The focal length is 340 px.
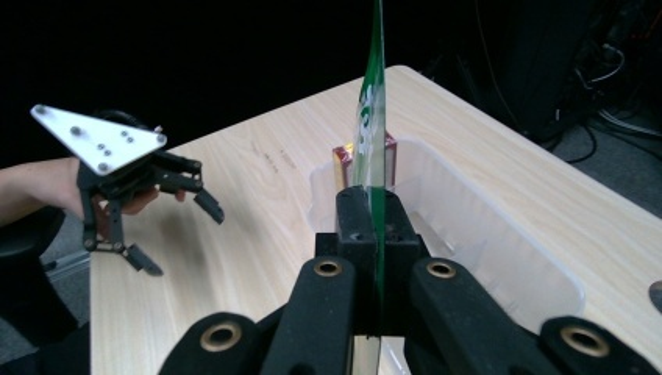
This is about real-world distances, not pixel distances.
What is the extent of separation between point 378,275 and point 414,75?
2.107ft

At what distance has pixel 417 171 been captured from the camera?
389mm

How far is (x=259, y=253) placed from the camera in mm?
405

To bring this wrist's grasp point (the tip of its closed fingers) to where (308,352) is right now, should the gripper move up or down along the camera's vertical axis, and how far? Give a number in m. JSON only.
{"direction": "down", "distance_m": 0.017}

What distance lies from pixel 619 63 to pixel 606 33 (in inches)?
5.16

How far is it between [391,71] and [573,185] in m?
0.385

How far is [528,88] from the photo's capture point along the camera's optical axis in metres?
1.317

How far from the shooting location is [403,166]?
398 mm

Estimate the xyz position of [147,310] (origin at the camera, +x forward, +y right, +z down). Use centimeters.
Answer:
(36.8, -20.0, 13.4)

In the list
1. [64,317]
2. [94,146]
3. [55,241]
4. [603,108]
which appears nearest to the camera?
[94,146]

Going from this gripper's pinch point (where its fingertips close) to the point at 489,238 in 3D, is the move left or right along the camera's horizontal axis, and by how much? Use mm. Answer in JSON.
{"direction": "right", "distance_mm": 143}

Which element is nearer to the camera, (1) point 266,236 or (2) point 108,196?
(2) point 108,196

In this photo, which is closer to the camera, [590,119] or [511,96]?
[511,96]

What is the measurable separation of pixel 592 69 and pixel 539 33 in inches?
13.42

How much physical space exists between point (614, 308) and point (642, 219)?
131 millimetres

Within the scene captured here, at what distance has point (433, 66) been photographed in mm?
1493

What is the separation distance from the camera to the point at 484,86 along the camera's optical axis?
4.776 ft

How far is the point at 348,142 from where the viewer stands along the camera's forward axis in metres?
0.531

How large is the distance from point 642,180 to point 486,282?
4.484 feet

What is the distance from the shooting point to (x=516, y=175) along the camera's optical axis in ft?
1.470

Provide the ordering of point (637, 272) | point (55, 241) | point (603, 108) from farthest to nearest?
point (603, 108)
point (55, 241)
point (637, 272)

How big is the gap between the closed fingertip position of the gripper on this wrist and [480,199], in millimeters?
245

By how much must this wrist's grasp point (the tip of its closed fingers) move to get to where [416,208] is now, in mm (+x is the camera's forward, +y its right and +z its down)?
(306, 96, 20)

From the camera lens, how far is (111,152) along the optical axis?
10.94 inches

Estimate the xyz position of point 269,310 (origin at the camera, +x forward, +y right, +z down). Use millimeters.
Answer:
(355, -64, 128)

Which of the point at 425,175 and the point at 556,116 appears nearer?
the point at 425,175

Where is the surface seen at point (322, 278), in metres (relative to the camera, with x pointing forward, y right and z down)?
(0.066, -0.002, 0.018)
